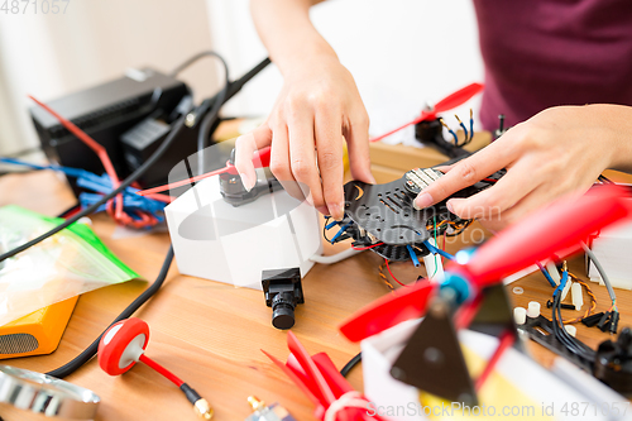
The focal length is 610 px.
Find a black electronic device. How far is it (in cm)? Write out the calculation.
Position in the image: (400, 214)
Opposite edges: (328, 225), (503, 173)
Apparent size = √((503 - 328)² + (225 - 173)²) = 183 px
Physical size ≈ 14.3 cm
Distance from the camera = focal length · physical size / apparent size = 610 · 14.3 / 183 = 47.7 cm
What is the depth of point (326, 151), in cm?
50.9
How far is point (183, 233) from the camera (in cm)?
52.9
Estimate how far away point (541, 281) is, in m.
0.49
